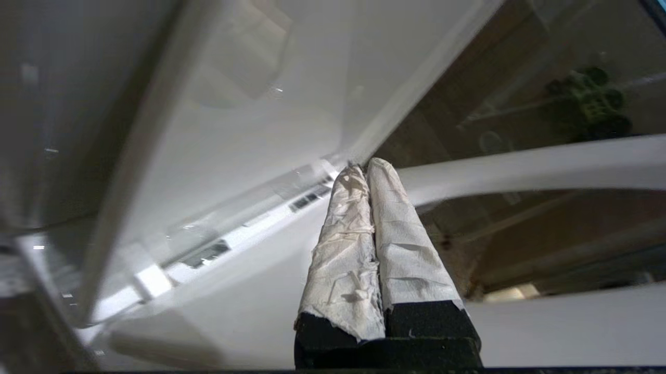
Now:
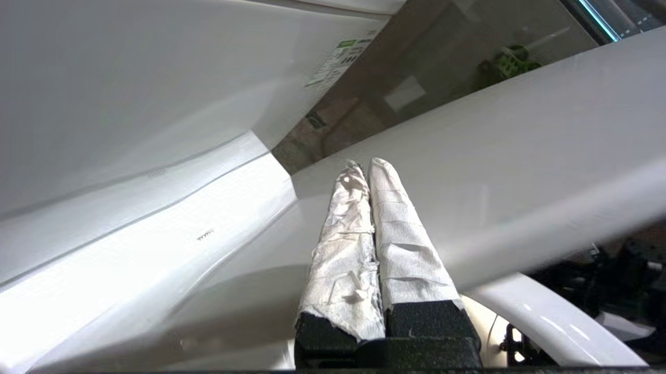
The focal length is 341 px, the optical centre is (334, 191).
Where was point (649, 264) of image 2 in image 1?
out of view
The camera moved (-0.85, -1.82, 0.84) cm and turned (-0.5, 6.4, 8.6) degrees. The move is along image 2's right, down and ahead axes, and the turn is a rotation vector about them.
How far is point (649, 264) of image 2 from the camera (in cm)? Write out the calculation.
Same point in image 1: out of view, so can't triangulate
Depth by eye ≈ 54.1 cm
